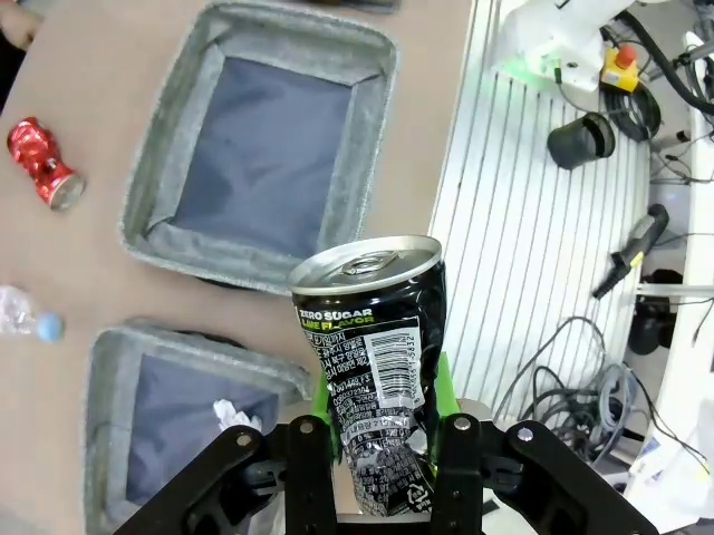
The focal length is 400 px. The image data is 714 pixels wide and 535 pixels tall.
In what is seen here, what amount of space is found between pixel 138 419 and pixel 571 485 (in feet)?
1.49

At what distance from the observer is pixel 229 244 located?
41.5cm

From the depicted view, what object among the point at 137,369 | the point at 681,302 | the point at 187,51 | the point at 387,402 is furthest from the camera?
the point at 681,302

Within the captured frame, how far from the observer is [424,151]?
46.0 cm

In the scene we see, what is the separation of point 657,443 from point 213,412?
29.67 inches

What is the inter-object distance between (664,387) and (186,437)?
30.87 inches

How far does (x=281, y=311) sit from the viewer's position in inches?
17.03

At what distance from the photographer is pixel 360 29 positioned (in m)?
0.38

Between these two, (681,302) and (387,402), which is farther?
(681,302)

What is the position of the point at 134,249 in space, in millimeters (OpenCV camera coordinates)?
(-204, -22, 326)

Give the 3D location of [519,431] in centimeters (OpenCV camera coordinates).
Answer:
(4.4, 4.4, 10.1)

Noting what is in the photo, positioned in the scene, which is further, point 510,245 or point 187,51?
point 510,245

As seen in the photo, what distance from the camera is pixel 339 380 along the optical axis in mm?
117

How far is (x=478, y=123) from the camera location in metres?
0.62

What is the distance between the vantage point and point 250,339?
1.399ft

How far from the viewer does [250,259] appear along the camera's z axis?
1.360ft

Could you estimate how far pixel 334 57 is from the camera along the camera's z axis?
16.86 inches

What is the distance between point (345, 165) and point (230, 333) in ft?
0.74

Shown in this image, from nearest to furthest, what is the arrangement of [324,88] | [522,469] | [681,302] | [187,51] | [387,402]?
1. [522,469]
2. [387,402]
3. [187,51]
4. [324,88]
5. [681,302]

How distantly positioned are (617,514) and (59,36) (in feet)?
2.34

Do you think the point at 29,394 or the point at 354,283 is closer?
the point at 354,283

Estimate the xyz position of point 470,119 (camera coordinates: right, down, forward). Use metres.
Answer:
(0.181, -0.254, 0.621)

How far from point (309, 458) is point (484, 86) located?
2.254 ft
